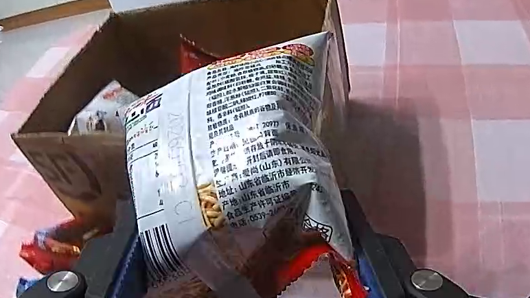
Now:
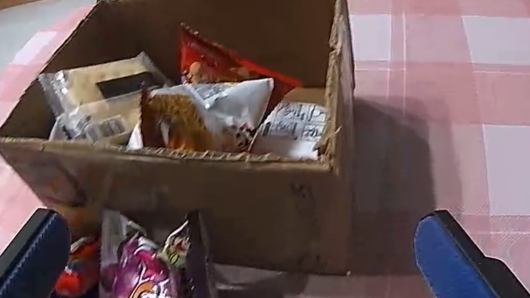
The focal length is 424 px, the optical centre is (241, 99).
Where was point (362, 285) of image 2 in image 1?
hidden
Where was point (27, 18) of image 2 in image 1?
[39, 36]
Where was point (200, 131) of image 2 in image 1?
hidden
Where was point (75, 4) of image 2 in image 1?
[86, 22]
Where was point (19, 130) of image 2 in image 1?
[40, 126]
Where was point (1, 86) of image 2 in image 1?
[17, 98]
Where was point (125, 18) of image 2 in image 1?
[136, 28]
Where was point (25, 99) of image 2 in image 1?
[44, 100]
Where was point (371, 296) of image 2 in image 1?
hidden
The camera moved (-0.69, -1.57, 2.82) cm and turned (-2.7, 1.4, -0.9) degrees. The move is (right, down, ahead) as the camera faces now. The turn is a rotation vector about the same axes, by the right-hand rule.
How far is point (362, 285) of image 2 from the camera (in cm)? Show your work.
Same point in image 1: hidden, so can't triangulate
Depth by eye: about 24.6 cm
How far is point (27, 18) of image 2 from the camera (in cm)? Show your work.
Same point in image 1: (39, 36)
Lens distortion: too large to triangulate
Depth by eye: about 236.3 cm
